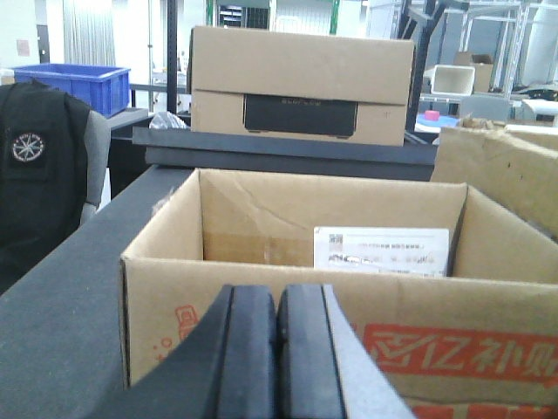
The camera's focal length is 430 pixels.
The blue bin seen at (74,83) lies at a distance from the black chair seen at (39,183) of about 434 mm.
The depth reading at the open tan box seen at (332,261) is 317 mm.
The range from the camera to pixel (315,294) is 96 mm.
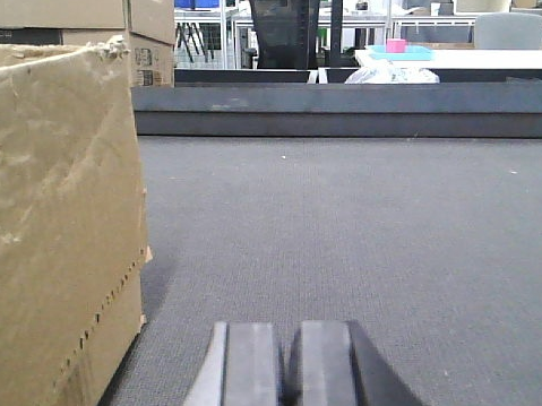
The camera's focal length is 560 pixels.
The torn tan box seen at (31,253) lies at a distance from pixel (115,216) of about 126 mm.
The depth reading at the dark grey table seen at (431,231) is 575 mm.
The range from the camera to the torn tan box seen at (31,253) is 215 mm.
